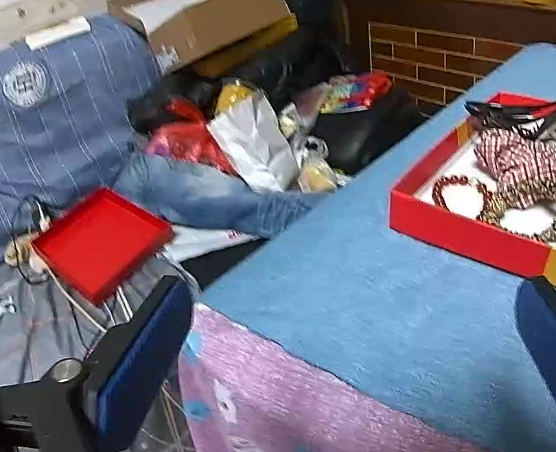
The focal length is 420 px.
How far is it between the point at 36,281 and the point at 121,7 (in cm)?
82.3

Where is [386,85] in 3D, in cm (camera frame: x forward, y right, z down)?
(109.0, 29.6, -38.6)

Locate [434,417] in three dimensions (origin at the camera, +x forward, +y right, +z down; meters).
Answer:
(0.169, 0.066, 0.090)

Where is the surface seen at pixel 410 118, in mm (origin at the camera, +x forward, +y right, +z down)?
(1148, 379, -308)

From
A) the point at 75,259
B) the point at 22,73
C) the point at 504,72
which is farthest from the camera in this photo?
the point at 22,73

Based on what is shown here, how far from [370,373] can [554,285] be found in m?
0.126

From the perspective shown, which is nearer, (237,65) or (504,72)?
(504,72)

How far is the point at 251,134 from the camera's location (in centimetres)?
89.2

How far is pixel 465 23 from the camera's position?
0.943 metres

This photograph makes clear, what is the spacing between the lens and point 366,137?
105.6 cm

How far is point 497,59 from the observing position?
92.3 cm

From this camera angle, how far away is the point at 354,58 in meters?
1.335

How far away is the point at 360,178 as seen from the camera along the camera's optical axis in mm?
358

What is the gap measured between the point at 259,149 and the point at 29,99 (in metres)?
0.635

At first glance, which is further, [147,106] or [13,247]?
[147,106]

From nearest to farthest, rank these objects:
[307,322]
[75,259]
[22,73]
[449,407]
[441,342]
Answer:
[449,407] → [441,342] → [307,322] → [75,259] → [22,73]

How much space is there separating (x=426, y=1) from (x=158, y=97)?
78.1cm

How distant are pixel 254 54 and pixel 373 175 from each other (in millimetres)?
811

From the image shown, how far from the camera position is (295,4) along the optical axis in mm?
1232

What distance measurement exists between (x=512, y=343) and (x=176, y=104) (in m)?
0.935

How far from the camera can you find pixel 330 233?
0.301 metres

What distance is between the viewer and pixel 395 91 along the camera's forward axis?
1.117 metres
